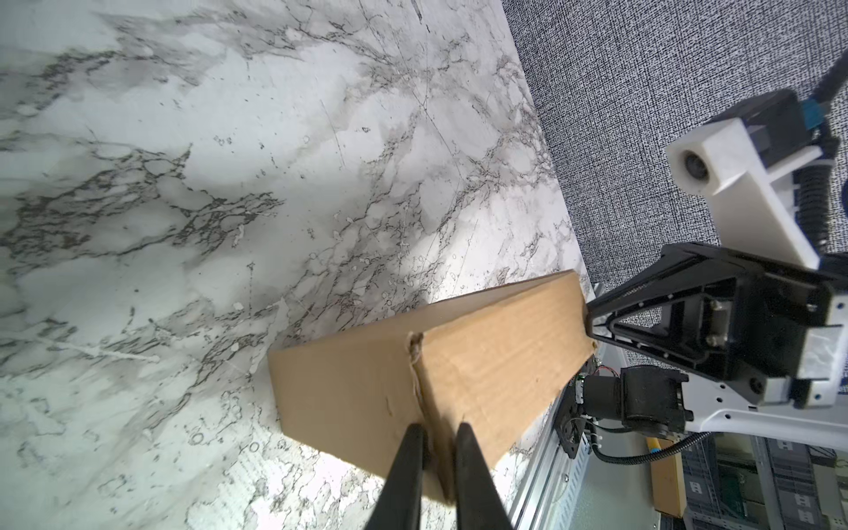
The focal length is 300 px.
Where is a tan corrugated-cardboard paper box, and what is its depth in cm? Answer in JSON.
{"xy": [478, 357], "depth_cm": 9.9}
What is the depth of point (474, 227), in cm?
37.0
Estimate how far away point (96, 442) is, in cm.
13.5
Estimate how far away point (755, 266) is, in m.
0.15
